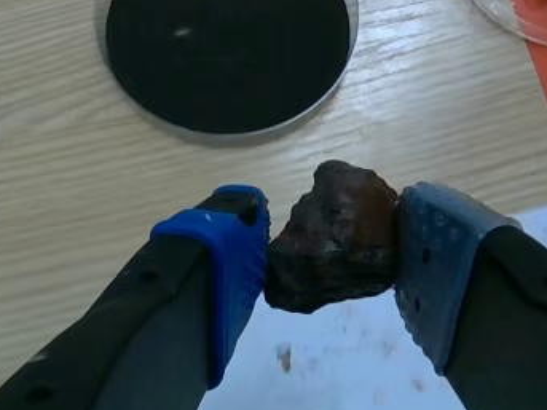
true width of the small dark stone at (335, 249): 27 mm
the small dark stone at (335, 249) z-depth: 135 mm
